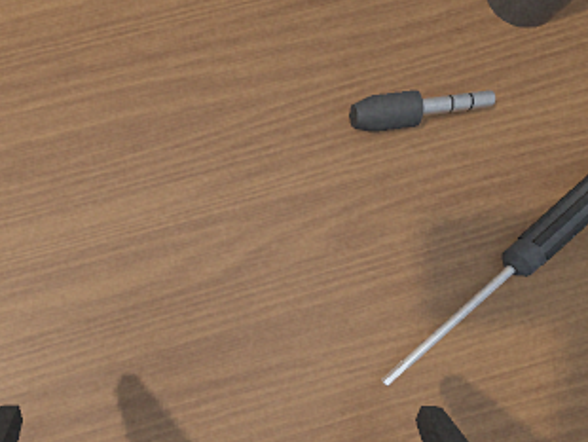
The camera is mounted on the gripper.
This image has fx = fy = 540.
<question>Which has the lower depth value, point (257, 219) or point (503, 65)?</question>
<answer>point (257, 219)</answer>
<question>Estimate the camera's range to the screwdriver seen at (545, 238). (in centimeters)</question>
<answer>21.3</answer>
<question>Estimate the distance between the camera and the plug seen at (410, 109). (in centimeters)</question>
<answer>21.4</answer>
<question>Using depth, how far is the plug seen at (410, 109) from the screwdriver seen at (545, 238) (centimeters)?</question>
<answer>6.6</answer>
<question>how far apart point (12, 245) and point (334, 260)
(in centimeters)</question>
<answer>12.0</answer>
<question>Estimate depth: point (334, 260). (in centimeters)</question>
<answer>20.9</answer>
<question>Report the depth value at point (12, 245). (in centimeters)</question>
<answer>18.5</answer>
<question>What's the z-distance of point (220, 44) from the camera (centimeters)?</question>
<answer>21.8</answer>
